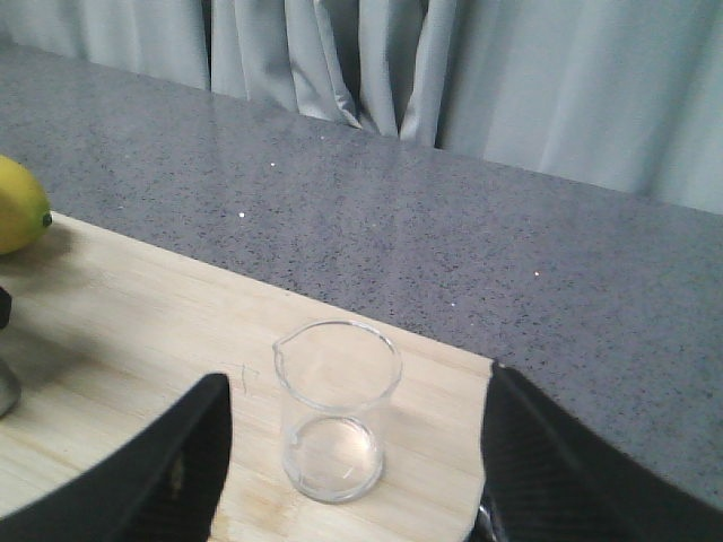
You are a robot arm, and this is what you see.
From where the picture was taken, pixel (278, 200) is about 47.3 cm away.
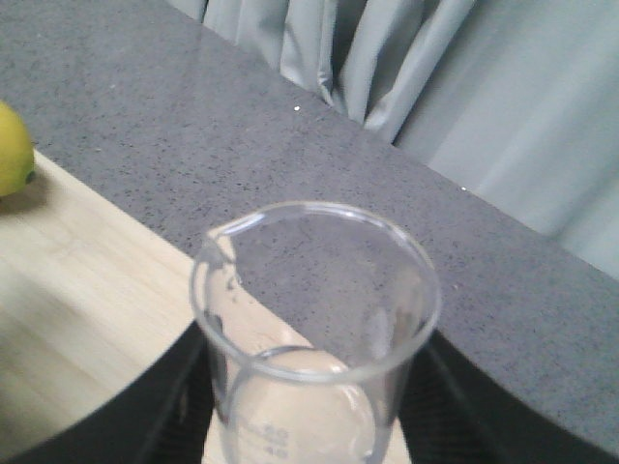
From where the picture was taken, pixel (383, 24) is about 48.2 cm away.
